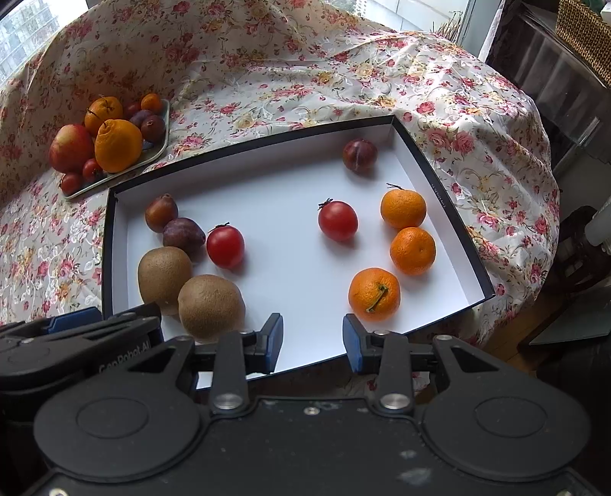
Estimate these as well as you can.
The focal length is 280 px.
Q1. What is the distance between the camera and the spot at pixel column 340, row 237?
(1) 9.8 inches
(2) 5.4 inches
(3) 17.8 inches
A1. 1

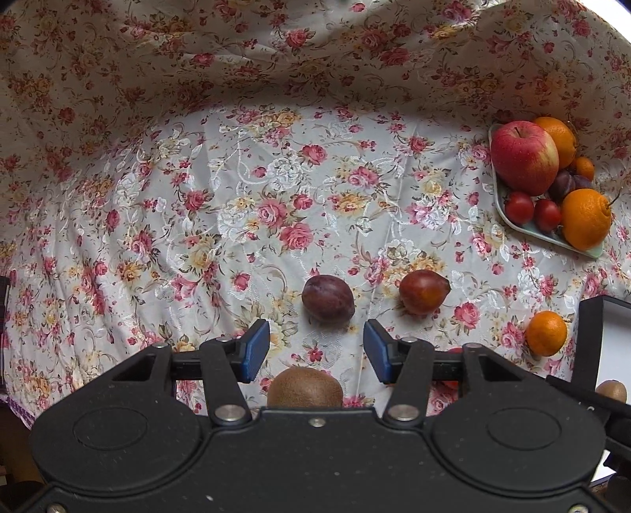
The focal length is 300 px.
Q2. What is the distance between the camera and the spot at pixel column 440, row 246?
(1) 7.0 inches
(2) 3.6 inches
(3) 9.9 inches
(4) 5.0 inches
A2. 3

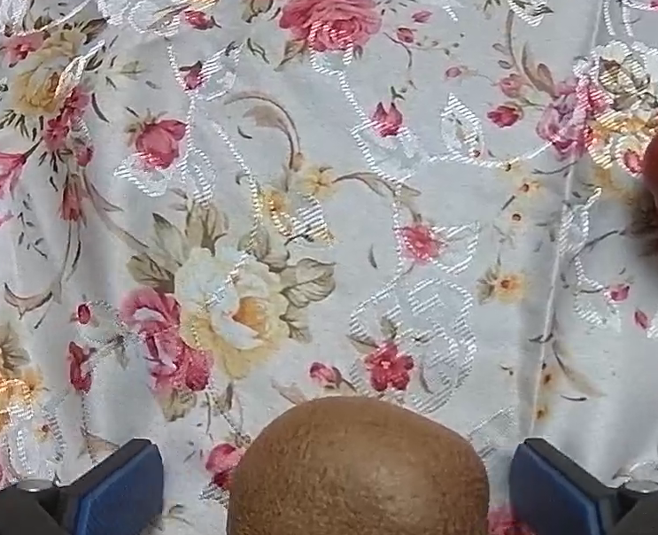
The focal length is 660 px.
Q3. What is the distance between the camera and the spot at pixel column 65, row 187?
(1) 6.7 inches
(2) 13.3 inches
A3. 1

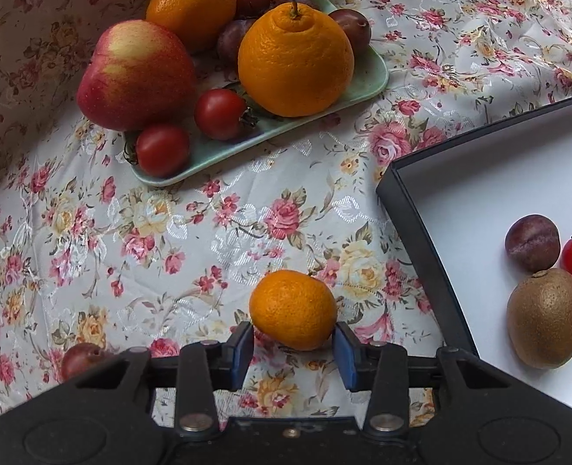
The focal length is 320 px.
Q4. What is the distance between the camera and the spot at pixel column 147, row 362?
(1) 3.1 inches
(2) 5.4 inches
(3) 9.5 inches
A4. 1

